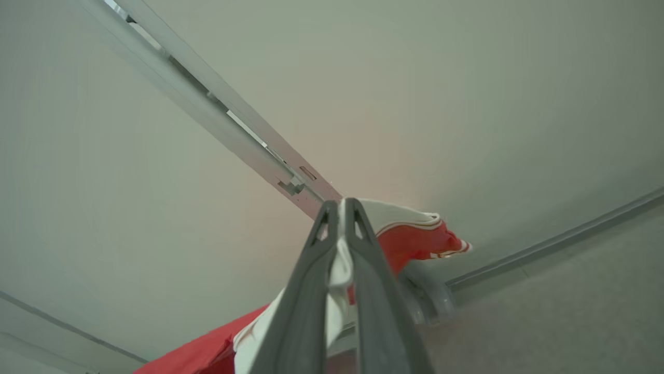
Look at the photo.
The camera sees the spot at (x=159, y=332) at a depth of 0.737 meters.
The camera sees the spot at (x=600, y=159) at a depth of 0.367 meters.
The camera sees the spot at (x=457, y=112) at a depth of 0.357 meters.
